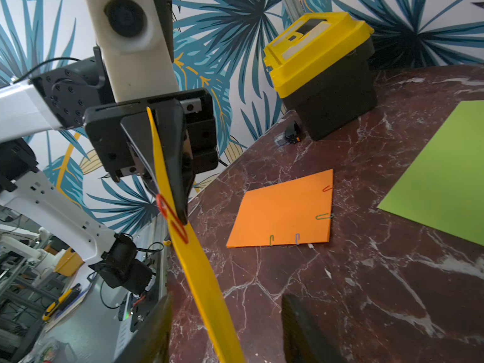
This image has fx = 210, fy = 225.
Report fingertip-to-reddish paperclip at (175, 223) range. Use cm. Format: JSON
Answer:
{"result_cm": 4.2}
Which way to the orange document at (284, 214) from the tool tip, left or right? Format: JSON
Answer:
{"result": "right"}
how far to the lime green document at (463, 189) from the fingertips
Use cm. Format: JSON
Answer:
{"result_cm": 32.7}
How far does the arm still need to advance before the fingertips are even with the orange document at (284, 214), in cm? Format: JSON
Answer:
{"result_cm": 27.7}
